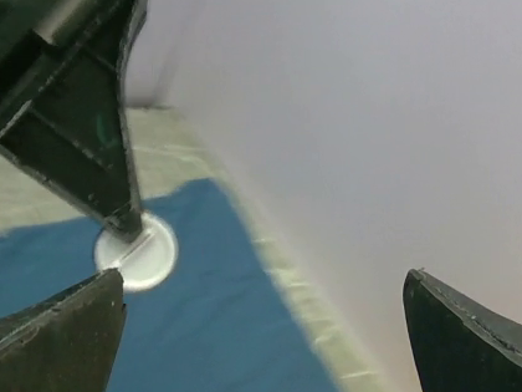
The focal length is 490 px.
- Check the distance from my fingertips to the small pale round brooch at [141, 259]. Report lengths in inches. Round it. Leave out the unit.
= 5
